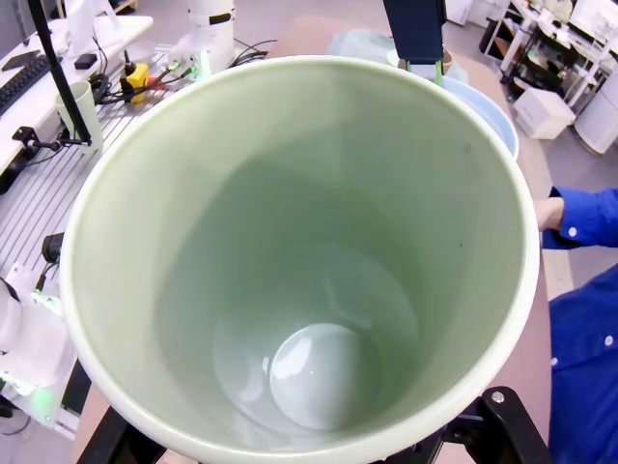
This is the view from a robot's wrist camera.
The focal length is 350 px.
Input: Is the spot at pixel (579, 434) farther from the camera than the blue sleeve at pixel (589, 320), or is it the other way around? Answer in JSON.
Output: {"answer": "blue sleeve at pixel (589, 320)"}
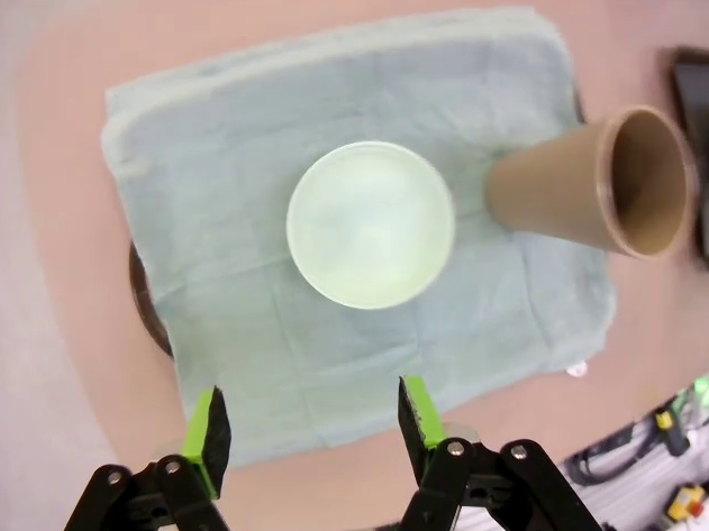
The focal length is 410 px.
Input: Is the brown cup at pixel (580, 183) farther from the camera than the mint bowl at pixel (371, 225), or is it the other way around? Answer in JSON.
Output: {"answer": "mint bowl"}
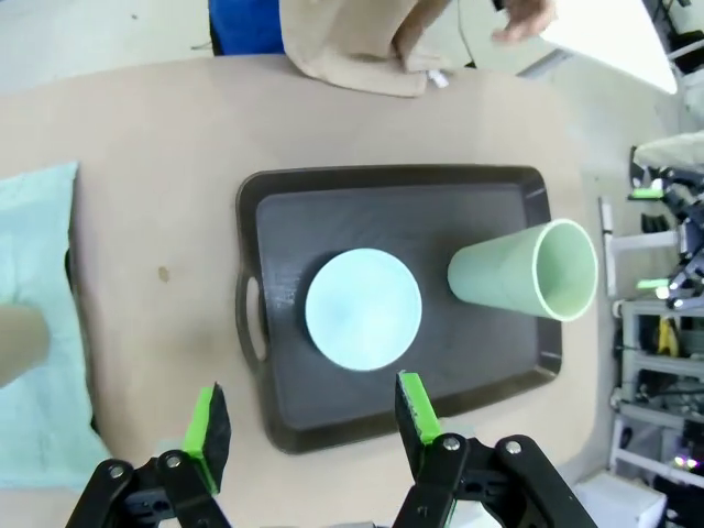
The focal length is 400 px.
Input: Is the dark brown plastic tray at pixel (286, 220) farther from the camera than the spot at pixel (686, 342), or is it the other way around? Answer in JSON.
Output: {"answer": "spot at pixel (686, 342)"}
